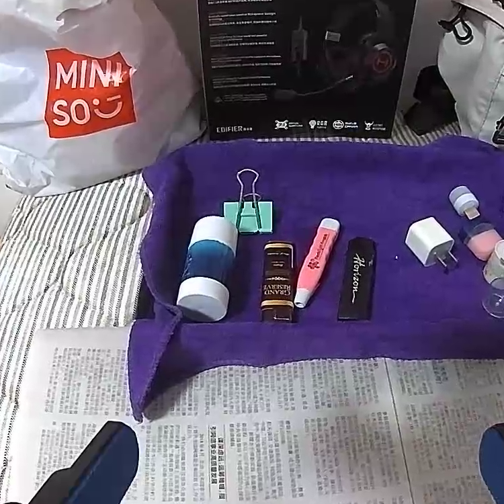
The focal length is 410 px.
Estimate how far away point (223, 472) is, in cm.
23.9
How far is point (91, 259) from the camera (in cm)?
33.2
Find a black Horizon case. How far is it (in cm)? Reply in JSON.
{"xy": [358, 279], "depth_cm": 30.8}
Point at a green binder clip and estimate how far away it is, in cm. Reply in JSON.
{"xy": [250, 210], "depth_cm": 33.9}
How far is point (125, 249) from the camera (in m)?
0.340
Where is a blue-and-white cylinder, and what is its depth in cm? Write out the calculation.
Position in the image: (209, 269)
Edge pixels: (185, 265), (231, 271)
Span in pixels = √((231 - 185)² + (271 - 265)²) = 46 px
Real span ≈ 3.4 cm
Depth = focal length × real span / span in pixels = 410 × 3.4 / 46 = 30.3 cm
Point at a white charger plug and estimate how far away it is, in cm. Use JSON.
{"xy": [429, 242], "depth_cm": 31.6}
